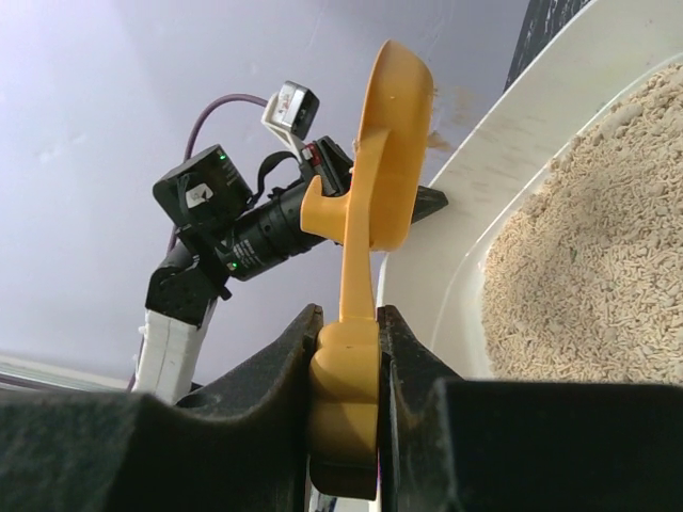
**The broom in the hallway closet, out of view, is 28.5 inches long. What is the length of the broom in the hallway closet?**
The broom is 28.5 inches long.

**What's the camera depth reading for the point at (288,107)? Give it in inches.**
16.4 in

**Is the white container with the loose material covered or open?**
It is open, with the material inside exposed.

**which is deeper the spot at (361,82) or the spot at (435,264)**
The spot at (361,82)

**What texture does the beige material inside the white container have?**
It has a grainy, pellet-like texture with some larger clumps.

**The spot at (289,134): more than 40 in from the lens or not?**
No

**Checking: how far is the spot at (351,114) from my camera right now? Give it in inches.**
31.3 in

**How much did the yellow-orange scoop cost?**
Can't tell from the photo.

